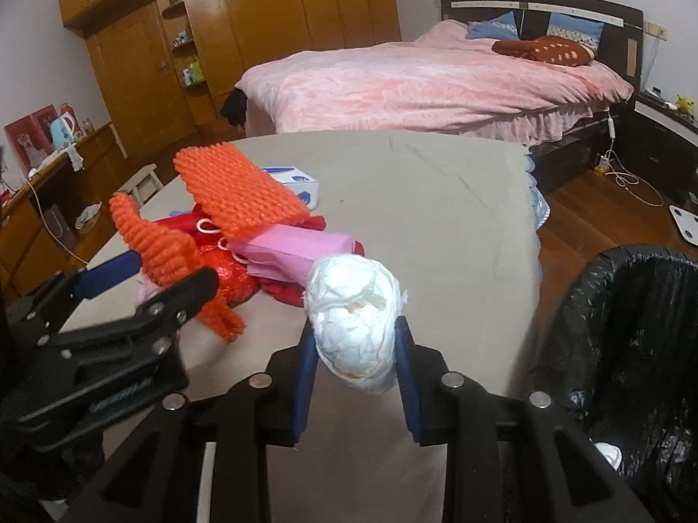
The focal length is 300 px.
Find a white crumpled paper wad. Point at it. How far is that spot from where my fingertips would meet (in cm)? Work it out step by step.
Where the fingertips would meet: at (357, 331), depth ≈ 12.9 cm
White crumpled paper wad: at (353, 314), depth ≈ 10.3 cm
Ahead = object depth - fingertip depth = 10.3 - 12.9 = -2.6 cm
Right of the fingertips ≈ -0.2 cm
Down from the fingertips ≈ -1.4 cm
Distance = √(ahead² + right² + down²) = √((-2.6)² + (-0.2)² + (-1.4)²) = 3.0 cm
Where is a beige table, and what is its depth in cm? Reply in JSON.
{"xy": [451, 230], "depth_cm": 24.5}
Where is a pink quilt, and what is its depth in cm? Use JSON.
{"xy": [427, 86], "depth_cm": 65.5}
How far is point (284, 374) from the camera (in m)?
0.083
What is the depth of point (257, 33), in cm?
227.6
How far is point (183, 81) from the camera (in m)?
2.345
